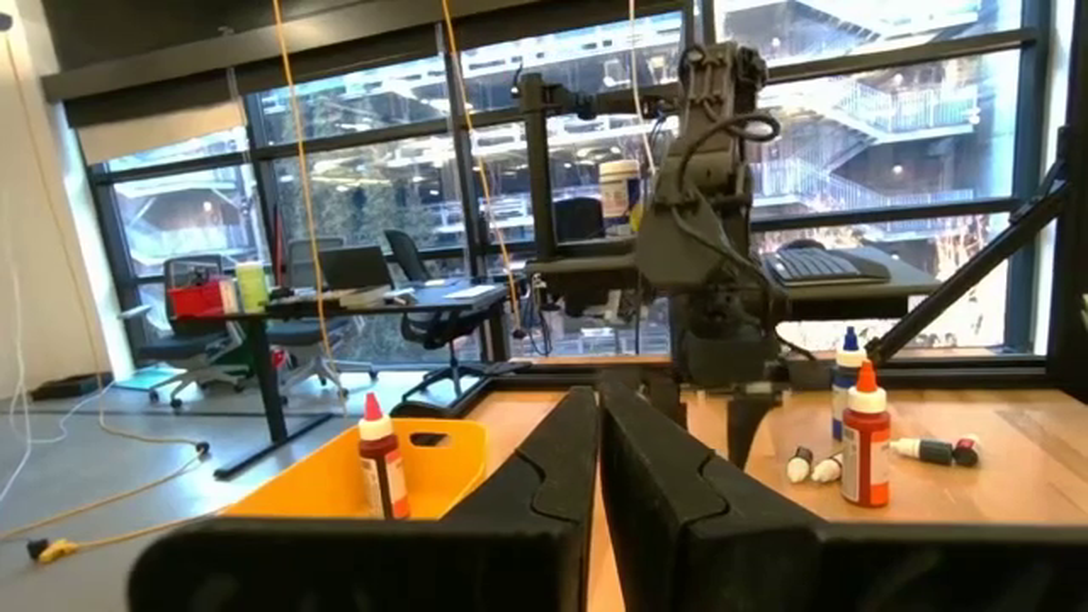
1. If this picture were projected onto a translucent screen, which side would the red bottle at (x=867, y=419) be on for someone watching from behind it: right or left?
left
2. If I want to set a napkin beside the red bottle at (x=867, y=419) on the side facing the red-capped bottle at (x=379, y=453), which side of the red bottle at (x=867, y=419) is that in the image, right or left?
left
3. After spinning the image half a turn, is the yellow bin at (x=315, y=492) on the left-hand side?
no
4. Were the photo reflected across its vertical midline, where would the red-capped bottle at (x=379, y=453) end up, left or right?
right
